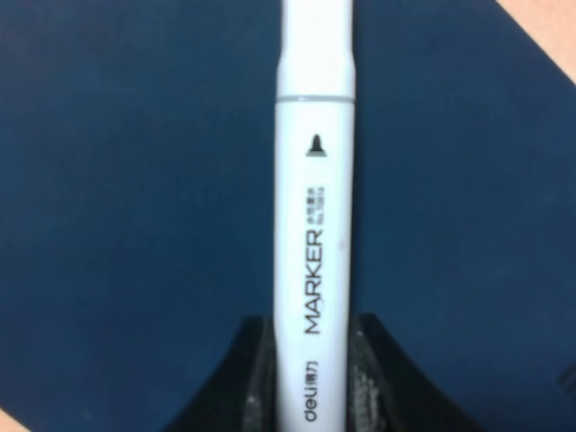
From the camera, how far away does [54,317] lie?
134 mm

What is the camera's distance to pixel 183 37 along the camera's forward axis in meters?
0.126

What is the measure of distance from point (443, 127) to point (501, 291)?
43mm

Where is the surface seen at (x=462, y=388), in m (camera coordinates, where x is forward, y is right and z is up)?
(0.140, 0.044, -0.044)

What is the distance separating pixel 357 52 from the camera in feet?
0.415

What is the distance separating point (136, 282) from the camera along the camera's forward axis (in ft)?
0.436

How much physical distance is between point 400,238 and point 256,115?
0.045 meters

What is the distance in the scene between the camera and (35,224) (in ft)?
0.428

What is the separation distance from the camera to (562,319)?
13.9 cm

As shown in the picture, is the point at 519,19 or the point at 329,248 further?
the point at 519,19

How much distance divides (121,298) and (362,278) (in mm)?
58

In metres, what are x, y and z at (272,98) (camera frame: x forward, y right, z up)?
(0.127, -0.004, 0.027)

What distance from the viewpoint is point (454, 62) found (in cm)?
12.8

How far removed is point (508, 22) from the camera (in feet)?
0.419

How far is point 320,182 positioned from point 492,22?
60mm

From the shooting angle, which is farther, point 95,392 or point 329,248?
point 95,392

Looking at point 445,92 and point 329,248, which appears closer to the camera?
point 329,248

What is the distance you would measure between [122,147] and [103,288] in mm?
34

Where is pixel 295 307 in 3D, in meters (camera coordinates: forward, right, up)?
(0.108, 0.001, -0.018)

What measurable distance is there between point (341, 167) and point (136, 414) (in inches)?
3.23

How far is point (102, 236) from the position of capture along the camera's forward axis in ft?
0.430
